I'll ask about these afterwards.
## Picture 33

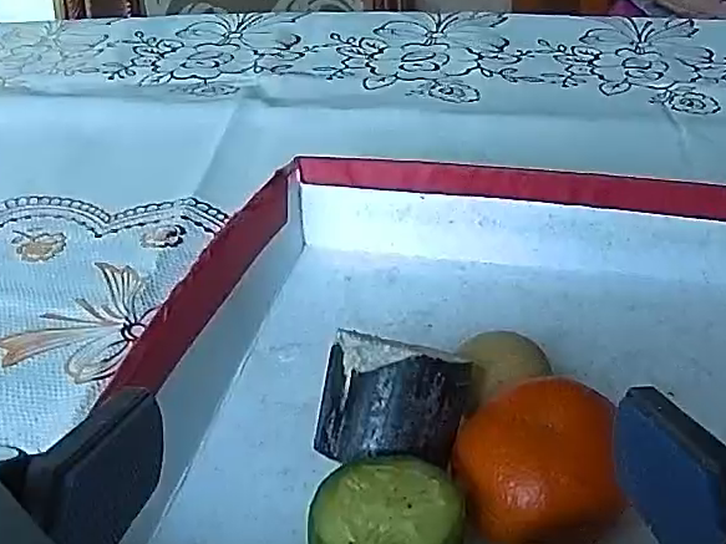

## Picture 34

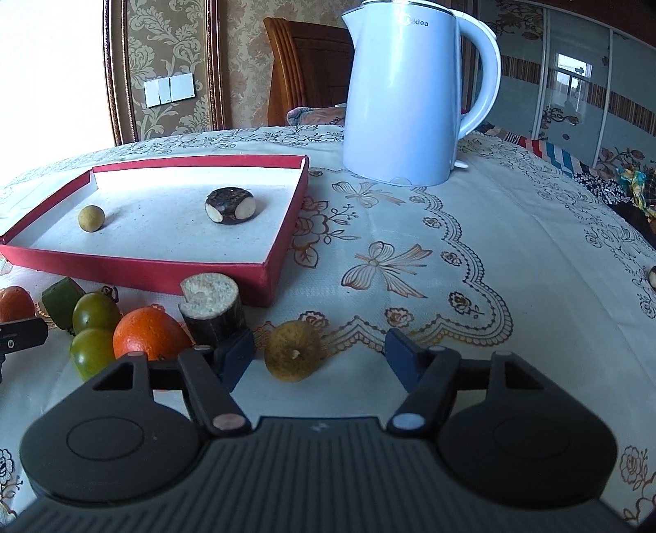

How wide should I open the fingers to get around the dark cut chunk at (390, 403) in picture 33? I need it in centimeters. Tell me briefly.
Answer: 3.4cm wide.
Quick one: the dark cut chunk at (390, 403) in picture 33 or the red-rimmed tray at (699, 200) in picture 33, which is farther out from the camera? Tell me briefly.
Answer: The red-rimmed tray is farther.
